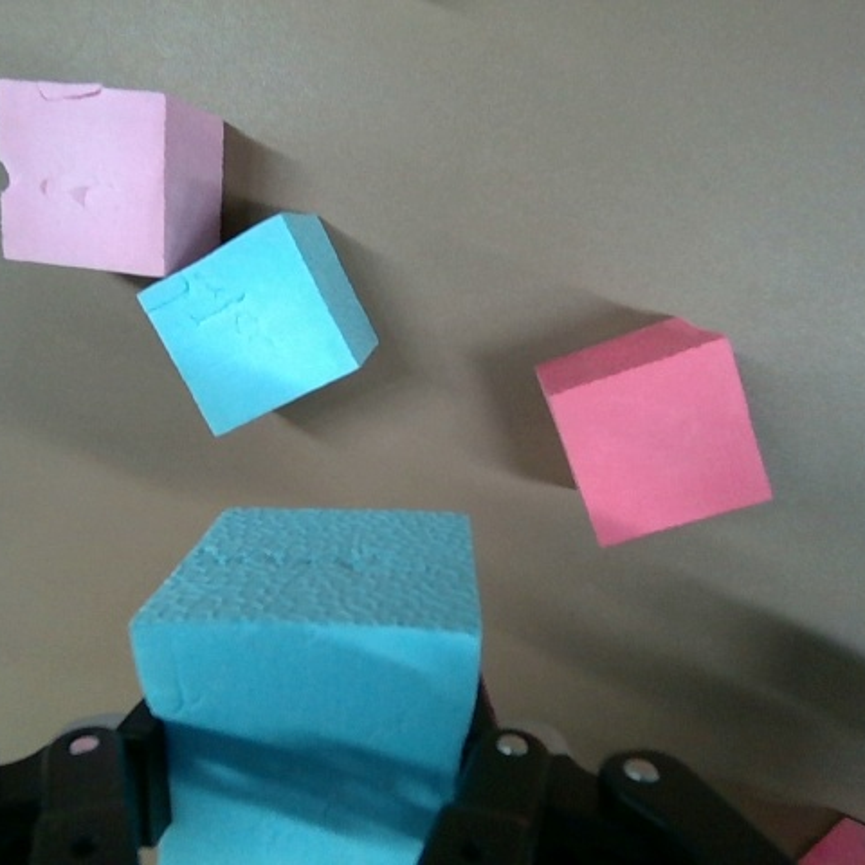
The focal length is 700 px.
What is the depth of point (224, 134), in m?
0.285
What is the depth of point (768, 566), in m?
0.301
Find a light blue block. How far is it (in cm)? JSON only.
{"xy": [260, 323], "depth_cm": 24.5}
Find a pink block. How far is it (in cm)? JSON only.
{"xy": [116, 170], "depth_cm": 23.6}
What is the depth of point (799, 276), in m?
0.268
